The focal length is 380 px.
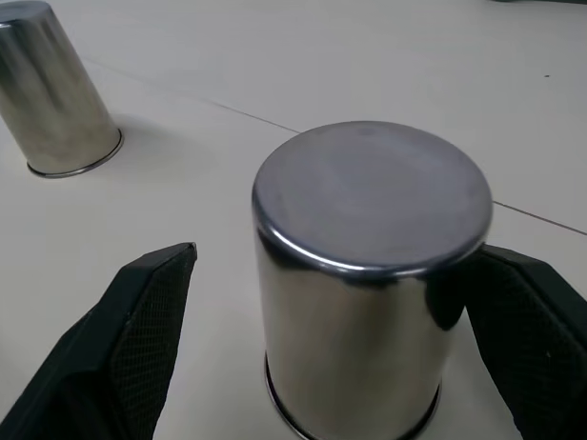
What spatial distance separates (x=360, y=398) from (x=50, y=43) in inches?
9.22

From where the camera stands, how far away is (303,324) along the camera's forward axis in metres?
0.088

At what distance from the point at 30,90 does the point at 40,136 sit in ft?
0.094

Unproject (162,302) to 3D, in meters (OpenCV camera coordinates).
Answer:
(-0.026, 0.017, 0.075)

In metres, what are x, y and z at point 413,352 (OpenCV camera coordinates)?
(0.029, 0.032, 0.090)

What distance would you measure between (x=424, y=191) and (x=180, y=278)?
59 mm

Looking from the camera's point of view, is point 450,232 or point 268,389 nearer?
point 450,232

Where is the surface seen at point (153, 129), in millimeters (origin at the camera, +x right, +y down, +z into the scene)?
(-101, -66, 269)

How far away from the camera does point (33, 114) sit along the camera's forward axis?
0.701ft

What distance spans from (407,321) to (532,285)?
2.5cm

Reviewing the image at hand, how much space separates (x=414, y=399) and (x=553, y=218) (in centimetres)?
13.2

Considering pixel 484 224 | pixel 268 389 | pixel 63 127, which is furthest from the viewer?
pixel 63 127

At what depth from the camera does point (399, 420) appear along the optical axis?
107 millimetres

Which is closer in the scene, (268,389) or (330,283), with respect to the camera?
(330,283)

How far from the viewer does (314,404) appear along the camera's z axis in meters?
0.105

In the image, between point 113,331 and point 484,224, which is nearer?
point 113,331

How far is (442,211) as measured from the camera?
0.271ft

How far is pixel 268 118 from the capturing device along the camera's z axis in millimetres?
265

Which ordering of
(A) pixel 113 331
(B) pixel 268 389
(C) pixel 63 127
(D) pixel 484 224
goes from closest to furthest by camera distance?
(A) pixel 113 331, (D) pixel 484 224, (B) pixel 268 389, (C) pixel 63 127

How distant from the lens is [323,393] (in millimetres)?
100

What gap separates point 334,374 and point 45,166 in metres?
0.233

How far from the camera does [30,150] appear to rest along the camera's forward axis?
230mm

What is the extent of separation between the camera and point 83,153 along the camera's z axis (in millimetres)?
236
